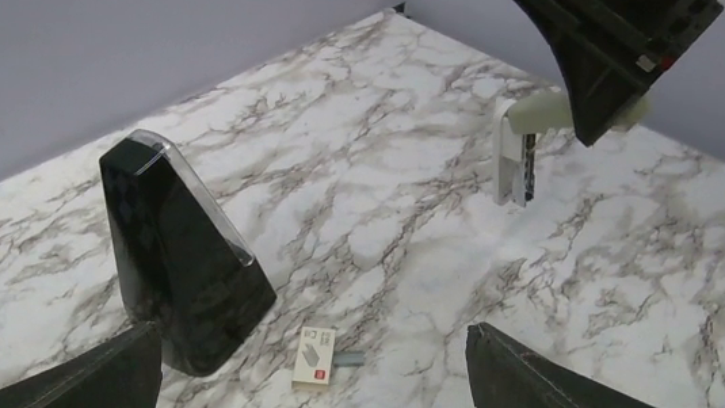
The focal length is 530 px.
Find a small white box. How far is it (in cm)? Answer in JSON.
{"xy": [313, 363], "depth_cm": 44.8}
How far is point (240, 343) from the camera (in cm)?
47.7
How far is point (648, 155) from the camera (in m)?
0.636
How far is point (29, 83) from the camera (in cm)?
60.5
